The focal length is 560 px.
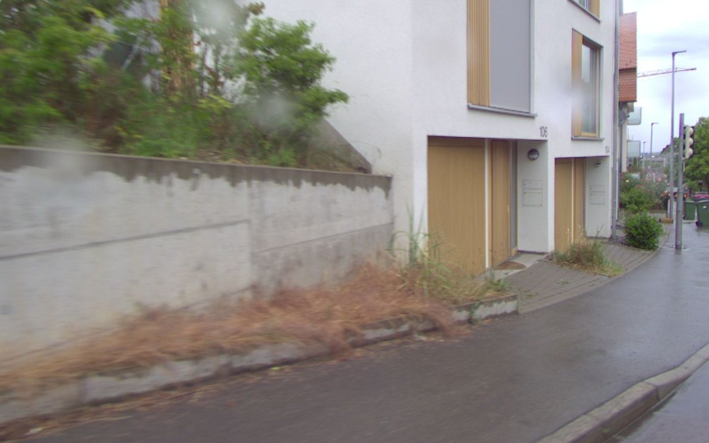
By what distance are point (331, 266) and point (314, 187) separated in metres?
0.88

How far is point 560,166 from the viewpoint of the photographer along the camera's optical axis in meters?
12.6

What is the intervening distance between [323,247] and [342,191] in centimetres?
67

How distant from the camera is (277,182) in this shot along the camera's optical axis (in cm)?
529

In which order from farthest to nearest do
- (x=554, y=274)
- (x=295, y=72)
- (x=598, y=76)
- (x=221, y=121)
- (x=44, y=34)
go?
(x=598, y=76) > (x=554, y=274) > (x=221, y=121) > (x=295, y=72) > (x=44, y=34)

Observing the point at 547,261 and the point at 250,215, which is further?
the point at 547,261

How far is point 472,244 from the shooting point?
30.1ft

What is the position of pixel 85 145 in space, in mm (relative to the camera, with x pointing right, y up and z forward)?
(-1964, 537, 4028)

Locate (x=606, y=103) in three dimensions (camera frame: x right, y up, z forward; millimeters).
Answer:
(6620, 2995, 14697)

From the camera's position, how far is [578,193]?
14.4m

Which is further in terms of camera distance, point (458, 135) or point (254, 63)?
point (458, 135)

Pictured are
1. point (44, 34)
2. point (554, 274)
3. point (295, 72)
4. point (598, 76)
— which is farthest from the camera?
point (598, 76)

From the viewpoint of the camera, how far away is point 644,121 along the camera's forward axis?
1919 inches

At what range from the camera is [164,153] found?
4.57 metres

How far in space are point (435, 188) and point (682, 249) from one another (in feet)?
36.8

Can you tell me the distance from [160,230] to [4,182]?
116 cm

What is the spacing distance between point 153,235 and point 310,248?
6.36 ft

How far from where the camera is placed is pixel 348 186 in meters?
6.28

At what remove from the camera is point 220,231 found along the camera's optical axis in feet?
15.5

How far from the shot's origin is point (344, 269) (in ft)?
20.6

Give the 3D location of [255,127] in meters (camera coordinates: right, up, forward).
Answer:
(-1.09, 1.00, 6.13)

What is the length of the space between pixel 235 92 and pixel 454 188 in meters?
3.62

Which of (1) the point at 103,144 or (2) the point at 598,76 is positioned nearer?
(1) the point at 103,144
